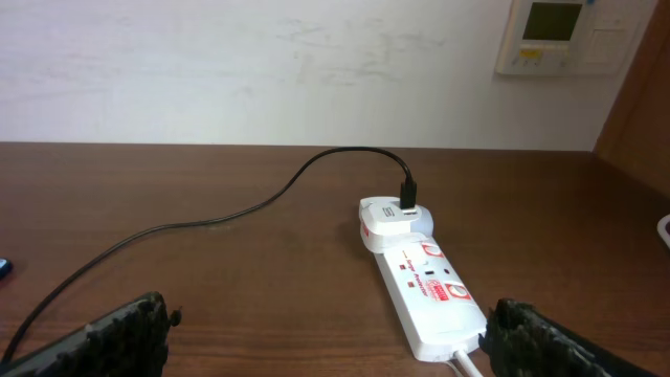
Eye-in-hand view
Q1. Which is farther out, the strip at (427, 294) or the spot at pixel (645, 276)?
A1. That's the spot at pixel (645, 276).

Q2. Between the spot at pixel (545, 167) and the adapter at (397, 221), which is nearer the lens?
A2. the adapter at (397, 221)

Q3. From this vantage point, how far off is the spot at pixel (257, 61)?
A3. Roughly 54.6 cm.

